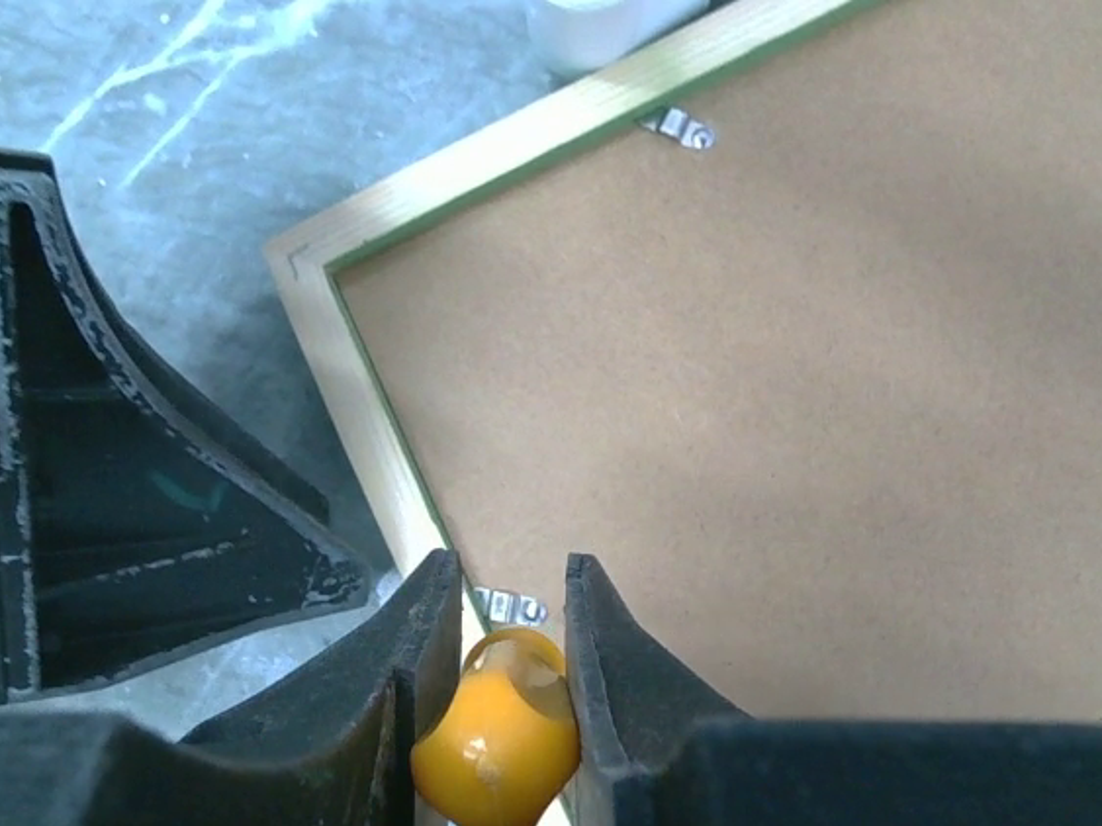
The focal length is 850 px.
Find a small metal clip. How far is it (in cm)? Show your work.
Location: (668, 122)
Endpoints: (653, 114), (715, 142)
Apparent span = sqrt((715 - 653)^2 + (142 - 114)^2) = 68 px
True span ≈ 2.0 cm
Depth = focal length * true span / apparent span = 850 * 2.0 / 68 = 25.0 cm
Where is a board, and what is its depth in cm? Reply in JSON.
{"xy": [897, 363], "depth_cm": 23.0}
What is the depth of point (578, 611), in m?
0.110
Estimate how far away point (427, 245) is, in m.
0.248
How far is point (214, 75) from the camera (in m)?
0.273
